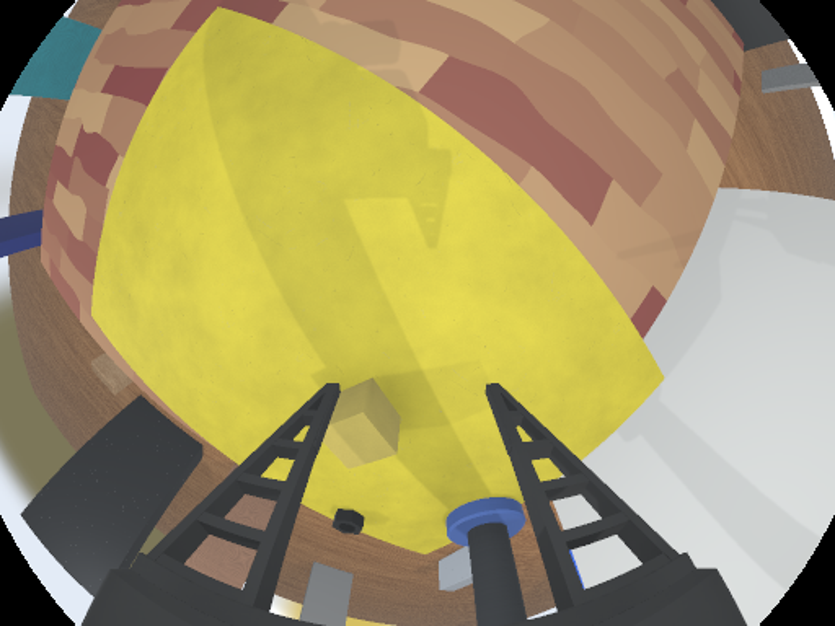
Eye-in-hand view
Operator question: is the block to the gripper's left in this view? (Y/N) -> Y.
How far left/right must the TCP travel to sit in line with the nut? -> 69 mm to the left.
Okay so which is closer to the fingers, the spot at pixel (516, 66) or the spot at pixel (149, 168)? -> The spot at pixel (516, 66).
